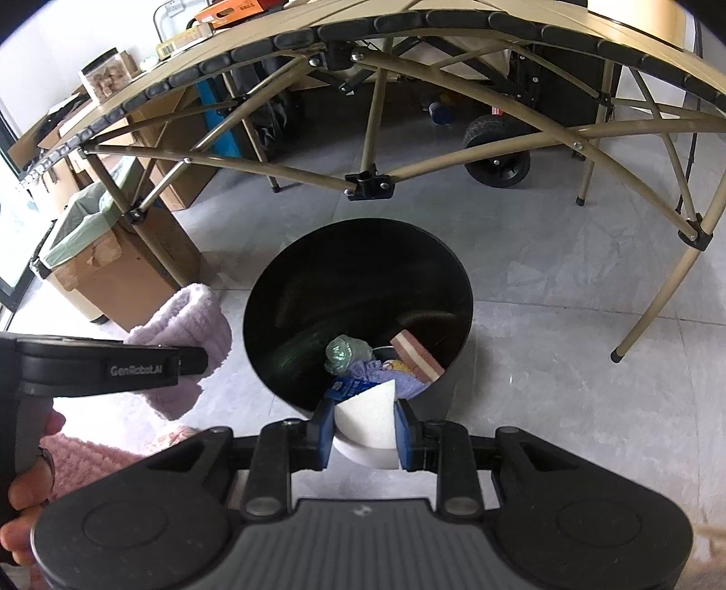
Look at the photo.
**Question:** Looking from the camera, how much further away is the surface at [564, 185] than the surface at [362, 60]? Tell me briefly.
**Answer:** Looks like 0.516 meters.

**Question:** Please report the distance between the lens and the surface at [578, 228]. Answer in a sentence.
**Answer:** It's 0.638 meters away.

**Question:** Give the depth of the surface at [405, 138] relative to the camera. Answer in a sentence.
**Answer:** It's 0.926 meters away.

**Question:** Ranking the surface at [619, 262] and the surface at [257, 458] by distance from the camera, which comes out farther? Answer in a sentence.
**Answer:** The surface at [619, 262] lies farther out.

